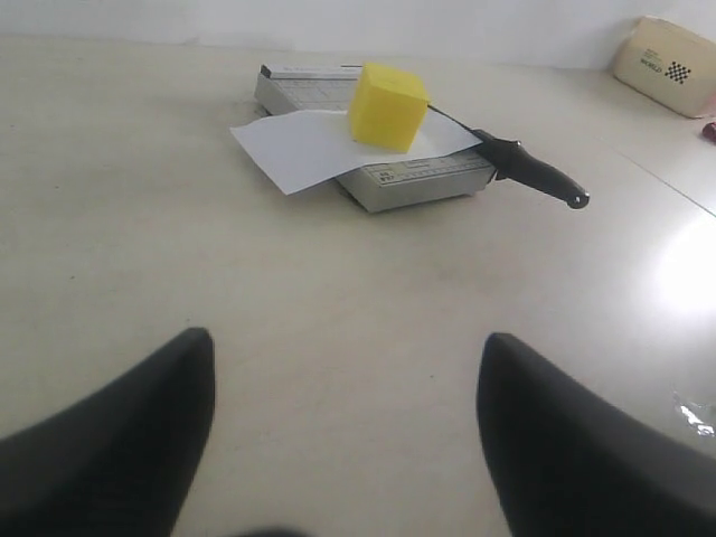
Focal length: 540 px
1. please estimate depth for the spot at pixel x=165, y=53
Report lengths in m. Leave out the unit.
0.648
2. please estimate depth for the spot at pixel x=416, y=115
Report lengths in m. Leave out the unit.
0.533
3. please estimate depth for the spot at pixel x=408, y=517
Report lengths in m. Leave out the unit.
0.298
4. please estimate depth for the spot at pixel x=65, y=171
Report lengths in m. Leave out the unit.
0.428
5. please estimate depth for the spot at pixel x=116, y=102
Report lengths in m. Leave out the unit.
0.531
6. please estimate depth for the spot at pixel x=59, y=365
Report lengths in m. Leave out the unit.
0.304
